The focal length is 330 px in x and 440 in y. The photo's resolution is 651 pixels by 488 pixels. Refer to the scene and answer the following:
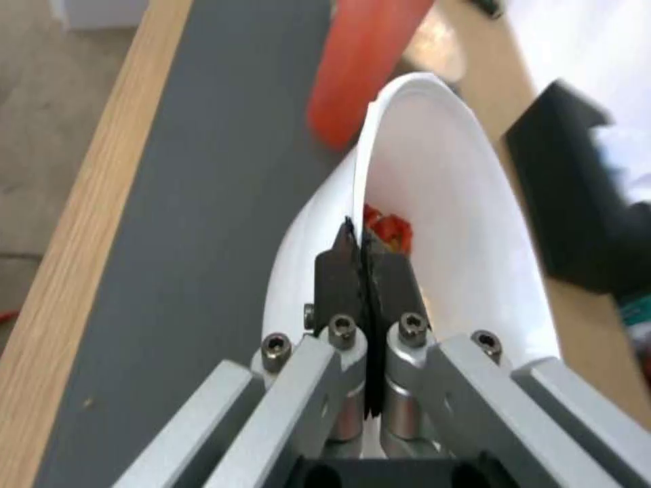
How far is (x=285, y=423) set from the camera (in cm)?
6.2

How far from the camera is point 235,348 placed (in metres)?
0.25

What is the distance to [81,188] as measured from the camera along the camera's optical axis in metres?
0.24

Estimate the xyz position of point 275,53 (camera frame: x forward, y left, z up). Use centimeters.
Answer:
(39.7, 6.1, 17.3)

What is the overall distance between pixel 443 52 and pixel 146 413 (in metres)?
0.45

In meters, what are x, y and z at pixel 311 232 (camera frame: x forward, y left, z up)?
(0.168, 0.008, 0.004)

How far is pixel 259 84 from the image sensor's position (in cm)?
36.5

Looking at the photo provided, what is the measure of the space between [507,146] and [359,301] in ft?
1.76

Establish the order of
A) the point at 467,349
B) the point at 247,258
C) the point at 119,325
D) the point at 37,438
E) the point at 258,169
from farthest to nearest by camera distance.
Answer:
the point at 258,169 > the point at 247,258 > the point at 119,325 > the point at 37,438 > the point at 467,349

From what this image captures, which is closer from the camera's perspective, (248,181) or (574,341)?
(248,181)

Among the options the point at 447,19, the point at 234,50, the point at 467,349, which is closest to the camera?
the point at 467,349

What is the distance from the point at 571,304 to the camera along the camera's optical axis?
1.458 ft

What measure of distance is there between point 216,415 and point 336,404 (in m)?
0.03

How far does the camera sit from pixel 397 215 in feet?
0.85

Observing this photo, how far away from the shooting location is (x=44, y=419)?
0.19 metres

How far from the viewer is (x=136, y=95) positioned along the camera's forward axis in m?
0.29

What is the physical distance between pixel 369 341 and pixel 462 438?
0.03 metres

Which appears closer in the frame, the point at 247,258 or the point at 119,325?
the point at 119,325

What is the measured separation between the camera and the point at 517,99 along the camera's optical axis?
0.63m

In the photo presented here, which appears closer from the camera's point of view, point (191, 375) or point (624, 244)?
point (191, 375)

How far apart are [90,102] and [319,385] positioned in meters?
1.27

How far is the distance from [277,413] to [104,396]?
0.19m

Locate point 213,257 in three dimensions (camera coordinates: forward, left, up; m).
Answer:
(0.266, 0.091, -0.009)
